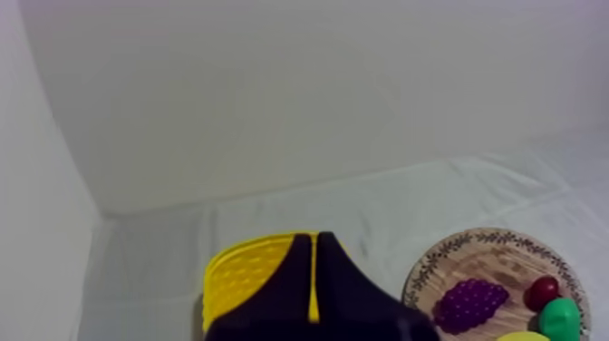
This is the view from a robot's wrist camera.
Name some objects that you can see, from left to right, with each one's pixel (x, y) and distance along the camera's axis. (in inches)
- yellow plastic basket: [234, 275], 19.1 in
- purple toy grapes: [470, 303], 16.8 in
- round patterned plate: [513, 260], 20.7 in
- red toy fruit: [545, 289], 16.8 in
- green toy vegetable: [559, 320], 14.4 in

